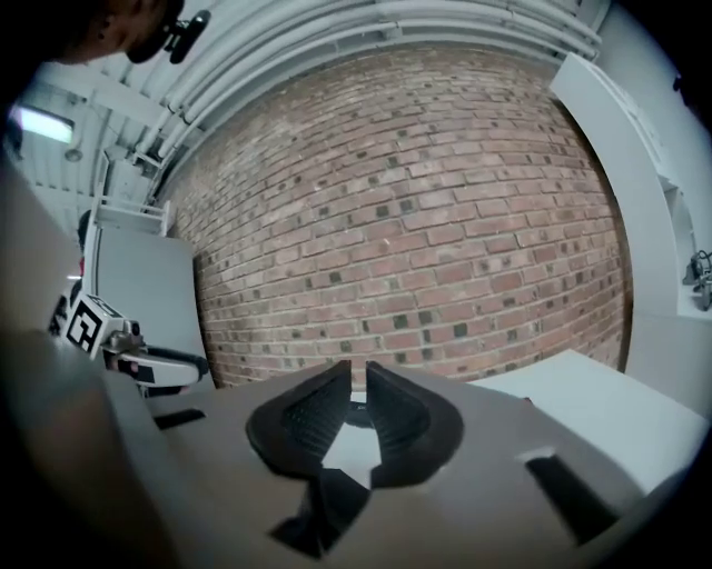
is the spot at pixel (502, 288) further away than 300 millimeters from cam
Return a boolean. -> True
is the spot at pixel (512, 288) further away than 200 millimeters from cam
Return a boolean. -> True
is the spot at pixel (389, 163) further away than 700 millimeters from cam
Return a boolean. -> False
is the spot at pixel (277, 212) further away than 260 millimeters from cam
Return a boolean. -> True
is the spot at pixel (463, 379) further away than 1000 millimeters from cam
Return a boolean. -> False
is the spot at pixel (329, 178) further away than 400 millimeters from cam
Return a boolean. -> True
